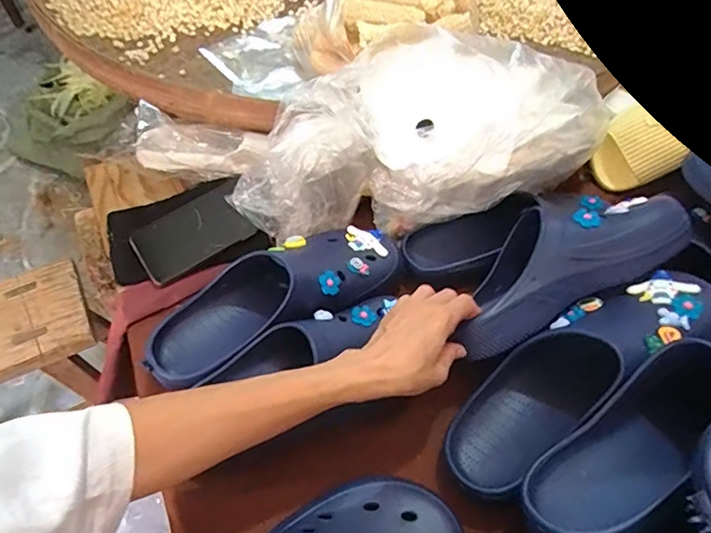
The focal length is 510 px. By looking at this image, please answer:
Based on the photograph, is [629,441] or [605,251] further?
[605,251]

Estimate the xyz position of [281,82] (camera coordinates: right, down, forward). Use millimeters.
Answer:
(-117, -290, 799)

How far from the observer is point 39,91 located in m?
1.558

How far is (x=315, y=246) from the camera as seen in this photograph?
585mm

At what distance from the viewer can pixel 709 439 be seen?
28.1cm

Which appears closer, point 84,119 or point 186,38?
point 186,38

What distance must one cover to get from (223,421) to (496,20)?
877mm

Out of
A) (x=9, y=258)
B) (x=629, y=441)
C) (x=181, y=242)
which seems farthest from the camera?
(x=9, y=258)

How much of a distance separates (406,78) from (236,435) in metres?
0.415

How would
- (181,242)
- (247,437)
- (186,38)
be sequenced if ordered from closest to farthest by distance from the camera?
(247,437) → (181,242) → (186,38)

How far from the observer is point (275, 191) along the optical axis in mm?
581

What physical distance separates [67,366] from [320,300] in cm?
46.2

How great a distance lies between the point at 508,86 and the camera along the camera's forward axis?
51.3 centimetres

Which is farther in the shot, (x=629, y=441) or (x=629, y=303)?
(x=629, y=303)

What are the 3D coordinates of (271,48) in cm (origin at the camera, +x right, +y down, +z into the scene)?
(-14.6, -37.8, 87.8)

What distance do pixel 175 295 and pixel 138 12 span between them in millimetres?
614

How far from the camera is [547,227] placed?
1.637 feet

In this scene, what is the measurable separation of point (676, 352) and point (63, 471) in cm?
44.3

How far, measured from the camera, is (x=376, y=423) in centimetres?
52.6

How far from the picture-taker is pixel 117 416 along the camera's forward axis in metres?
0.342

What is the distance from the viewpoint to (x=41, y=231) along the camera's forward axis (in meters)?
1.556

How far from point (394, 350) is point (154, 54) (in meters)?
0.711

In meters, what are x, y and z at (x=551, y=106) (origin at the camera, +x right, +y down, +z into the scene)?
(0.195, -0.160, 0.505)
